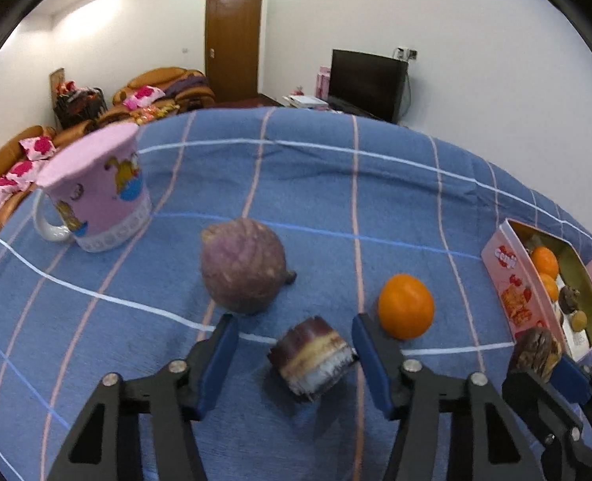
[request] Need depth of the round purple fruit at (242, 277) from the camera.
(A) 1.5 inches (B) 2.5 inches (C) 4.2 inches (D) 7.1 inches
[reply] (C) 4.2 inches
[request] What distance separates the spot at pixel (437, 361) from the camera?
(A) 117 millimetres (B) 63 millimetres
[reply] (A) 117 millimetres
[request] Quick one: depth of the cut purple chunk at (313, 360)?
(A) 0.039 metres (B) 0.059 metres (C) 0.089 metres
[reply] (C) 0.089 metres
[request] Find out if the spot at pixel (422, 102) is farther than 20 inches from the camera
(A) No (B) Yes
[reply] (B) Yes
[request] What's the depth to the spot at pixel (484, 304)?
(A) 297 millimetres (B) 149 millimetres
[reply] (B) 149 millimetres
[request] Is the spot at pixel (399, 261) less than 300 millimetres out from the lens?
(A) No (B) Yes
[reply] (B) Yes
